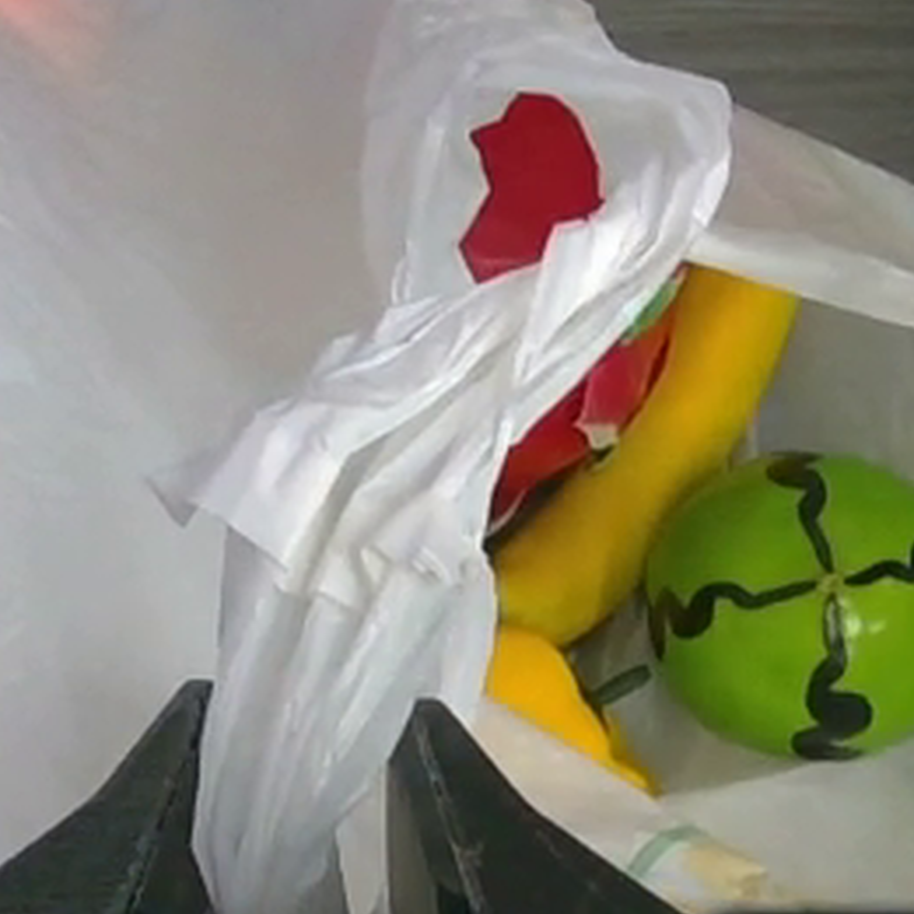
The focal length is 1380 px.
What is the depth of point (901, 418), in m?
0.373
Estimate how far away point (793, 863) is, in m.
0.330
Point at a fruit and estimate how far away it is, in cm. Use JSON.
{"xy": [810, 597], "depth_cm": 32.8}
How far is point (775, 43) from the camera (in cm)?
46.2
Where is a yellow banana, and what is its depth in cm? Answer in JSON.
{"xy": [569, 562], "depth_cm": 37.6}
